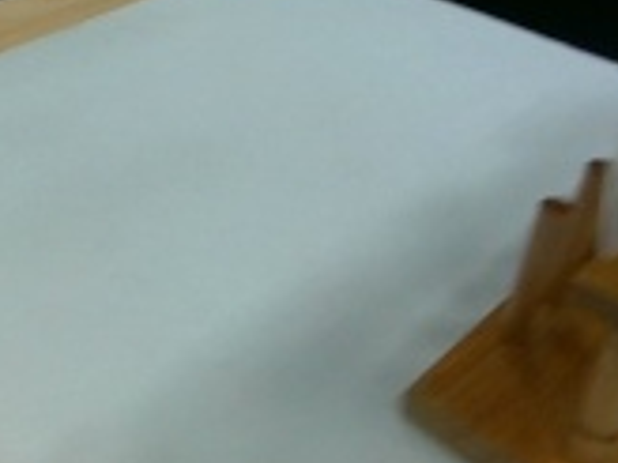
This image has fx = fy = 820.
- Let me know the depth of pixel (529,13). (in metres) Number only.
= 1.017
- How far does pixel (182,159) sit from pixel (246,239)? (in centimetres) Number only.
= 6.2
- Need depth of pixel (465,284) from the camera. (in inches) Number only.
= 13.3
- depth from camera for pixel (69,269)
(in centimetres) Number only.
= 31.3
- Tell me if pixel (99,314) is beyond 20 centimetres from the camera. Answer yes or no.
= Yes.
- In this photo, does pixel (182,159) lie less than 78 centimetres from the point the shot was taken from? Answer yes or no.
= Yes.
